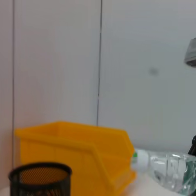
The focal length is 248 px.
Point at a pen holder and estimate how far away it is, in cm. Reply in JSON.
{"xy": [40, 178], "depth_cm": 37.6}
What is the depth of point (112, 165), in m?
0.56
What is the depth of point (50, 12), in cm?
60.9
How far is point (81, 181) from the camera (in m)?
0.45
